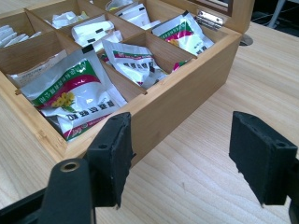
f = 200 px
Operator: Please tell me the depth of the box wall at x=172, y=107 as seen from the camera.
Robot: around 7.6 inches
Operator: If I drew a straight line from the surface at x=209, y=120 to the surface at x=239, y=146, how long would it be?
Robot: around 6.0 inches
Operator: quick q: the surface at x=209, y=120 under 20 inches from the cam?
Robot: yes
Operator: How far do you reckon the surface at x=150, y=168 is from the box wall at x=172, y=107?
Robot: around 2.5 inches
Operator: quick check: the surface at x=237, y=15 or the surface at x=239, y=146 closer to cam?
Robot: the surface at x=239, y=146
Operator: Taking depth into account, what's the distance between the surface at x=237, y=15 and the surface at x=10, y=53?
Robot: around 9.7 inches
